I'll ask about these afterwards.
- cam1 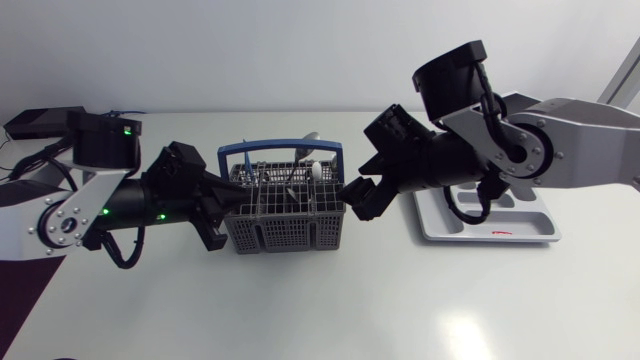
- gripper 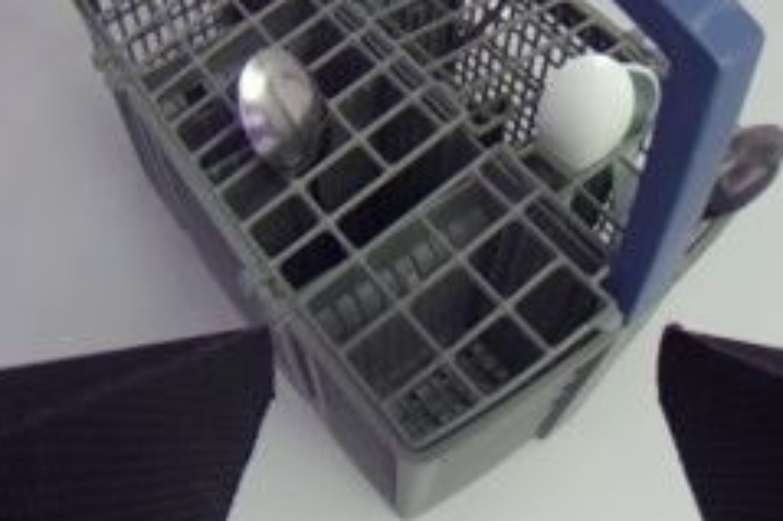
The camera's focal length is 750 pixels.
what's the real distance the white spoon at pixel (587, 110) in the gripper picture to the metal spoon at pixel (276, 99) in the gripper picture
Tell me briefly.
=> ~8.4 centimetres
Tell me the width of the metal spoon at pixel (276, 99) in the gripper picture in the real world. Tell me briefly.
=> Around 2.3 centimetres, I'd say.
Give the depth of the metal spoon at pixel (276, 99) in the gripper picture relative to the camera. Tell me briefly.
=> Close to 19.0 centimetres.
